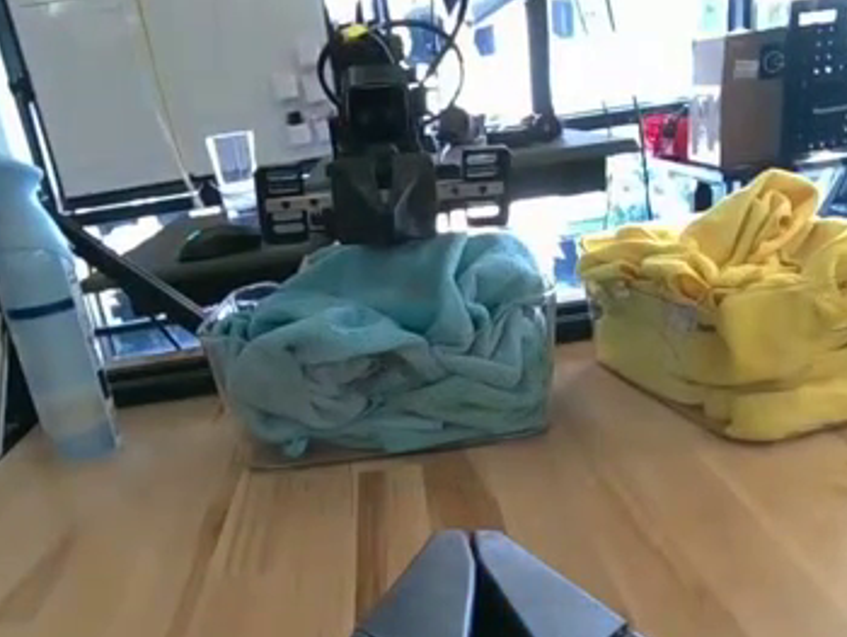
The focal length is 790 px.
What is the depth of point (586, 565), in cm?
41.0
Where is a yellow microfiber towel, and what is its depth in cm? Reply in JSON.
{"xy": [751, 299], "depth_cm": 48.2}
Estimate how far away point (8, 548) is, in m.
0.520
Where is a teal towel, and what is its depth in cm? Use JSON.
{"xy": [390, 357], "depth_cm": 53.6}
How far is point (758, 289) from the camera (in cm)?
48.3
